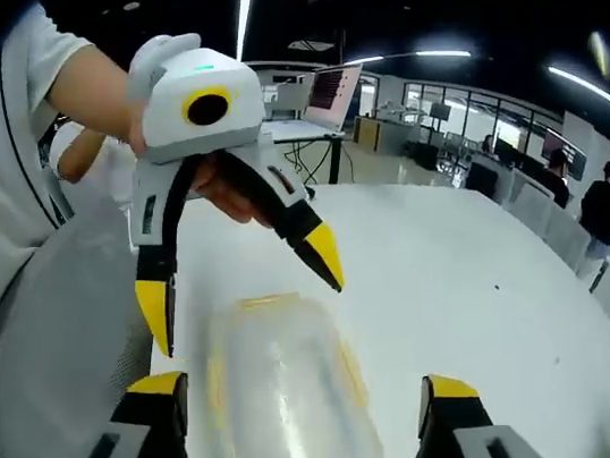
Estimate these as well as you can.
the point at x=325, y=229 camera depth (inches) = 6.6
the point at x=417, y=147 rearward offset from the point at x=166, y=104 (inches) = 169.6
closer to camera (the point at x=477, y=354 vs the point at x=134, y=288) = point at x=477, y=354
